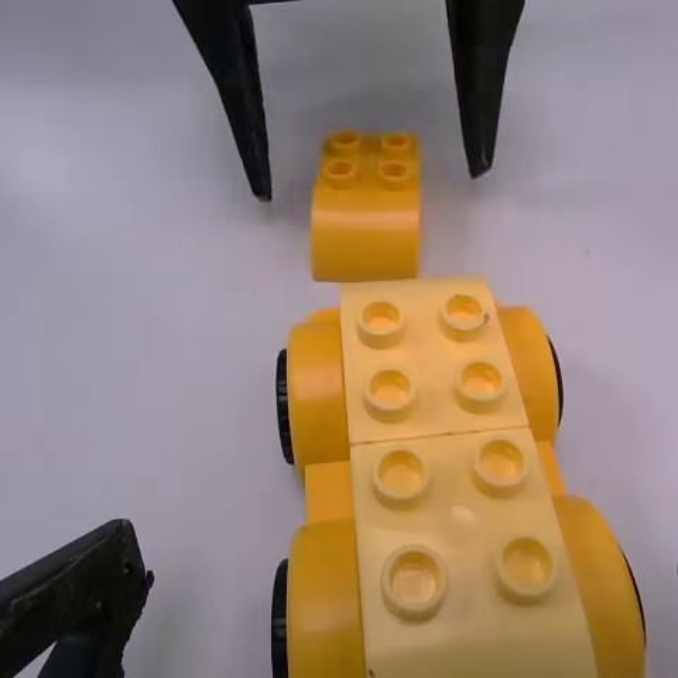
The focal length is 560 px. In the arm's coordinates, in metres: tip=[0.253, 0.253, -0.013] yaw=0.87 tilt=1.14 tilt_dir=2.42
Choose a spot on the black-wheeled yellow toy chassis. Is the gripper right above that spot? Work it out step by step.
Black-wheeled yellow toy chassis: at (319, 609)
Going straight down, the gripper lands at: (412, 548)
Gap right in the picture ≈ -0.014 m
Gap up in the picture ≈ -0.012 m
Picture right, in the arm's axes = (cos(yaw), sin(yaw)) = (cos(0.87), sin(0.87)) = (0.645, 0.764)
Picture up, in the arm's axes = (-sin(yaw), cos(yaw)) = (-0.764, 0.645)
Move = gap right × picture right + gap up × picture up = -0.014 × (0.645, 0.764) + (-0.012) × (-0.764, 0.645) = (0.000, -0.018) m
New position = tip + move = (0.253, 0.253) + (0.000, -0.018) = (0.253, 0.235) m
Distance to move = √(0.000² + (-0.018)²) = 0.018 m
Lined up (within 0.02 m)? 0.018 < 0.02, so yes
